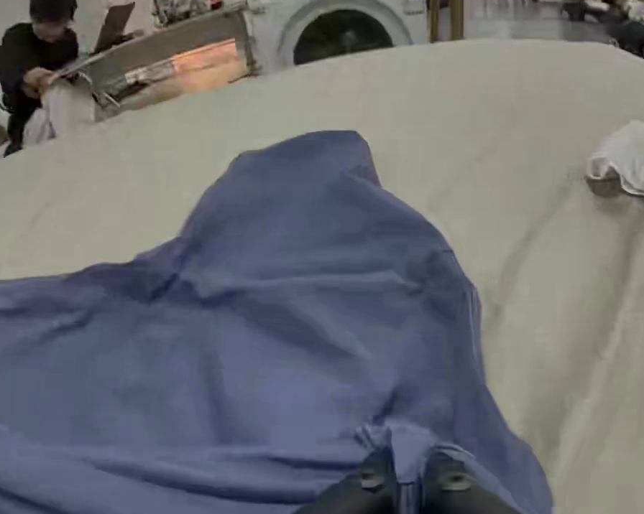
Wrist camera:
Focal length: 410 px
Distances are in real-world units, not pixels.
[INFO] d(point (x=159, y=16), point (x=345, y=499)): 1871 millimetres.
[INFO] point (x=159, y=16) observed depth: 1460 millimetres.
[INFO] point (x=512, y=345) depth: 181 millimetres.
